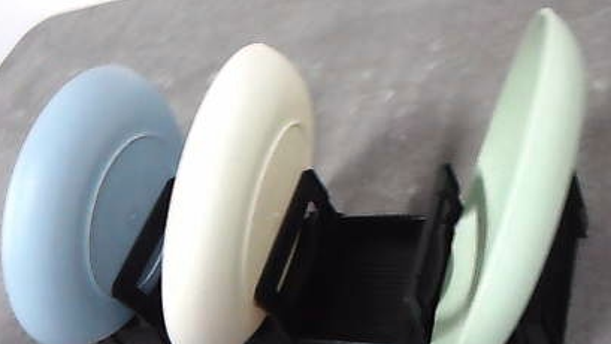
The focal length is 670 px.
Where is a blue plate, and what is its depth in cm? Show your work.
Location: (82, 207)
Edges: (41, 343), (125, 67)
Size in the image = √((125 - 41)² + (343 - 67)²) = 288 px
Real size ≈ 18.8 cm
Depth = focal length · real size / size in the image = 670 · 18.8 / 288 = 43.7 cm
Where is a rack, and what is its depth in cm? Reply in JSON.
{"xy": [359, 281], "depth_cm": 48.4}
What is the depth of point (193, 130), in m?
0.331
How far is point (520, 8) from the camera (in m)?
0.592
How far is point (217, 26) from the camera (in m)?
0.778
